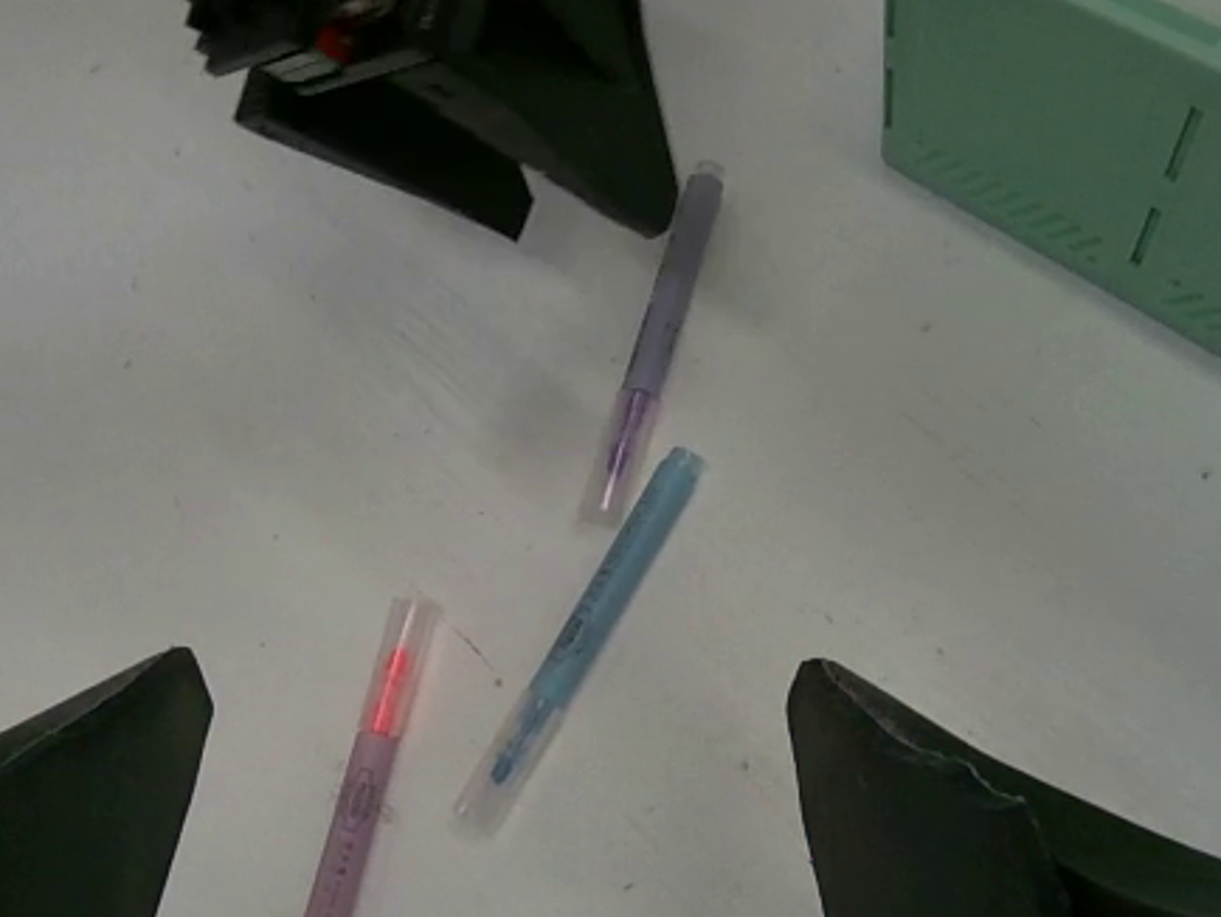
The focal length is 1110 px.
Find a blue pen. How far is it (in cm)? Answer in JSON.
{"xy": [530, 727], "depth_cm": 30.3}
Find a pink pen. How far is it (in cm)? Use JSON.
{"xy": [412, 614], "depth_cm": 32.5}
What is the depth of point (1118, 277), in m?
0.294
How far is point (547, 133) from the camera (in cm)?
22.9
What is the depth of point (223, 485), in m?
0.359
